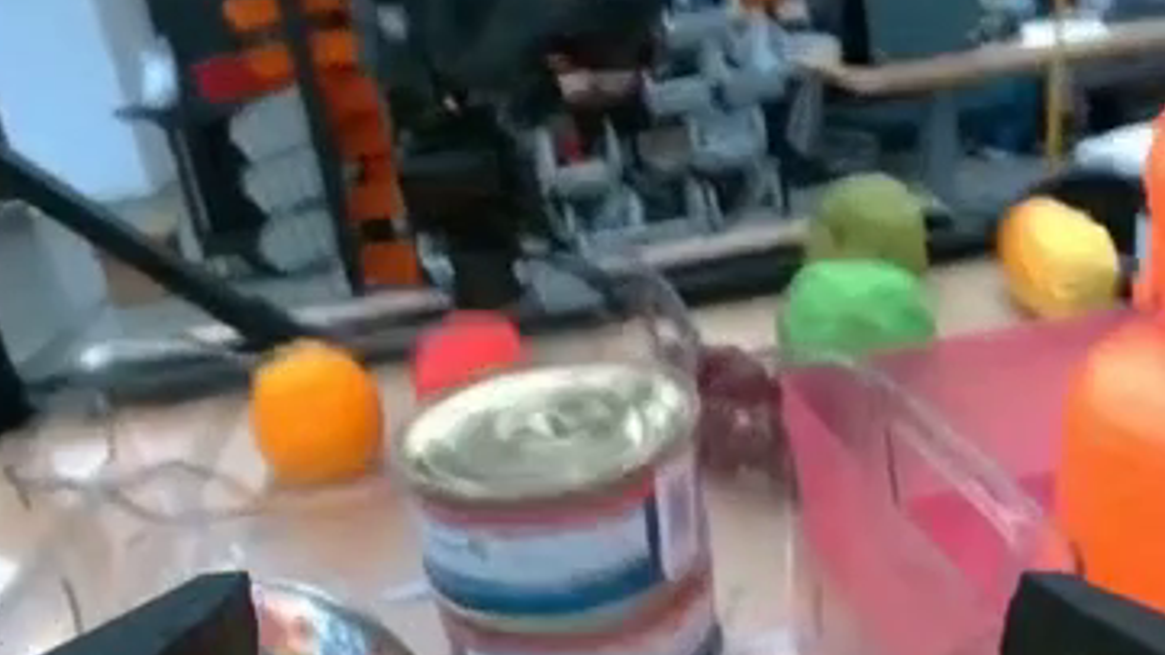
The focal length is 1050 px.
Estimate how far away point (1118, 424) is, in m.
0.208
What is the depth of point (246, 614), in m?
0.103
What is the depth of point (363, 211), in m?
2.693
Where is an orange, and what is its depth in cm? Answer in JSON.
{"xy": [314, 404], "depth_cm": 54.0}
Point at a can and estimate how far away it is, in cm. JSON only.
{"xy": [543, 453], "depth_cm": 27.6}
